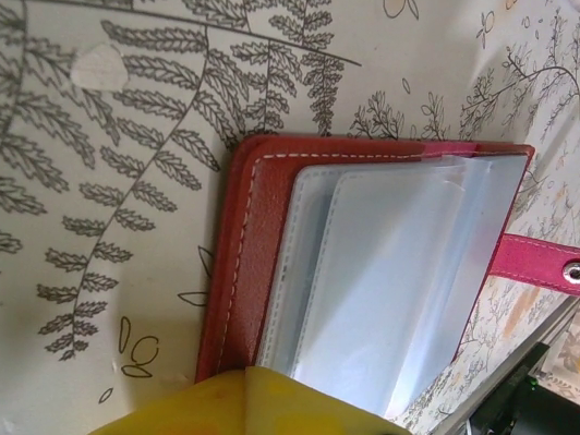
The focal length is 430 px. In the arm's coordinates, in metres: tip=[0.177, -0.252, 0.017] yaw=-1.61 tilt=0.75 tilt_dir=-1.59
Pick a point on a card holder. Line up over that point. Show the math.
Card holder: at (251, 246)
Spot straight below the gripper: (232, 379)
Gap right in the image ≈ 0.002 m
Gap up in the image ≈ 0.035 m
Image right, in the arm's axes = (cos(yaw), sin(yaw)) = (cos(-1.61), sin(-1.61)) = (-0.039, -0.999)
Image up, in the arm's axes = (-sin(yaw), cos(yaw)) = (0.999, -0.039)
Move = gap right * image right + gap up * image up = 0.002 * (-0.039, -0.999) + 0.035 * (0.999, -0.039) = (0.035, -0.003) m
New position = tip + move = (0.177, -0.252) + (0.035, -0.003) = (0.212, -0.255) m
Distance to move = sqrt(0.035^2 + (-0.003)^2) = 0.035 m
Lined up to begin with (within 0.02 m)? 0.035 >= 0.02, so no
